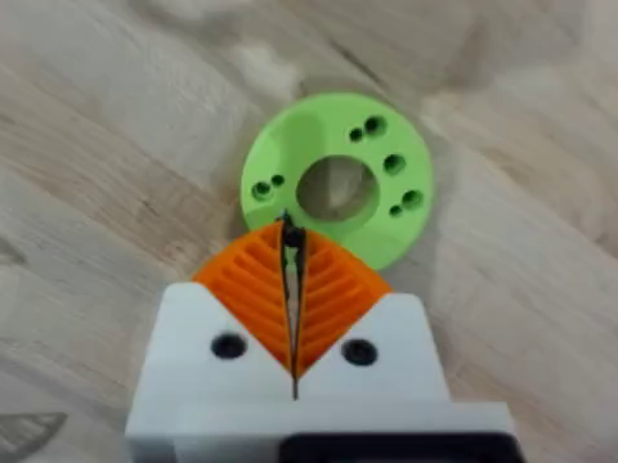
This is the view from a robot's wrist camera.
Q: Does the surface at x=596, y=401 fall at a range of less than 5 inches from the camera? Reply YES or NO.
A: NO
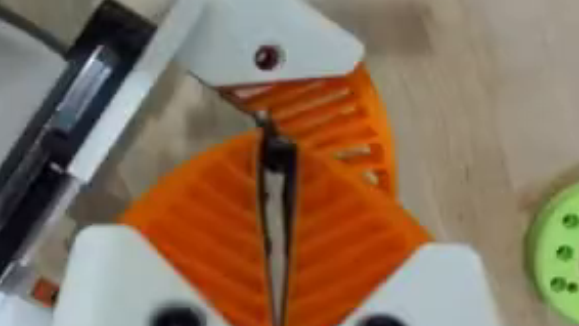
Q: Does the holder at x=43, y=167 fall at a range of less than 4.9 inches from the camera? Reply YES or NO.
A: NO
